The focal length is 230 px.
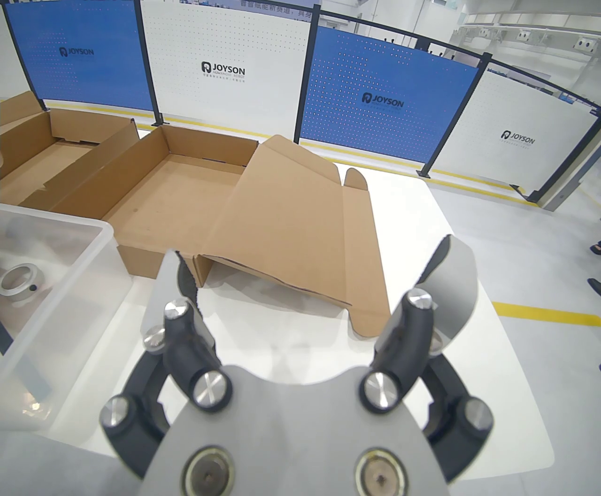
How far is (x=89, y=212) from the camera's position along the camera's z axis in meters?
0.324

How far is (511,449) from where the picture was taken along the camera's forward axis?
0.725 feet

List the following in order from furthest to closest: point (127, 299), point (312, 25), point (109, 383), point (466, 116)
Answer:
point (466, 116), point (312, 25), point (127, 299), point (109, 383)

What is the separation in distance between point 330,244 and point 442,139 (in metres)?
2.558

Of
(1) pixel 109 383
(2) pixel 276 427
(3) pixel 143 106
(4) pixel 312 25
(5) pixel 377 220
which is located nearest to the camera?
(2) pixel 276 427

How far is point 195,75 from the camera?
2034 mm

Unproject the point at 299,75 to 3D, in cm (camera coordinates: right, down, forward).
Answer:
(-0.4, -147.4, 198.0)

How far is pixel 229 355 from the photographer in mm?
252

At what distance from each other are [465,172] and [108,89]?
12.875ft

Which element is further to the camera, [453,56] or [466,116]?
[466,116]

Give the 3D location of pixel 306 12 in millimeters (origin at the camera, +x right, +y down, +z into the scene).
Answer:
(57, -1843, 1721)

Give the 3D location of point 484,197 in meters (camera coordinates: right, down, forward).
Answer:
(1.963, -0.433, 2.312)

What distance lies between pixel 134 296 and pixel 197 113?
2.590 m

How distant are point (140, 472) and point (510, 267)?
2281mm

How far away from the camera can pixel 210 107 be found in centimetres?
224.0

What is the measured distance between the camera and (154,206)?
15.18 inches

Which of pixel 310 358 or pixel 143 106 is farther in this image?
pixel 143 106

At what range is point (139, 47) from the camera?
6.123 ft

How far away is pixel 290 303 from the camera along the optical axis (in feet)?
1.006

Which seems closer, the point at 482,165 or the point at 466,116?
the point at 466,116

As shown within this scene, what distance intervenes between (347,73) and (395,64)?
15.90 inches

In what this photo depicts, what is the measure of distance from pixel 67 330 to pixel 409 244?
0.488 meters

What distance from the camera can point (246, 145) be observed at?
1.568 feet
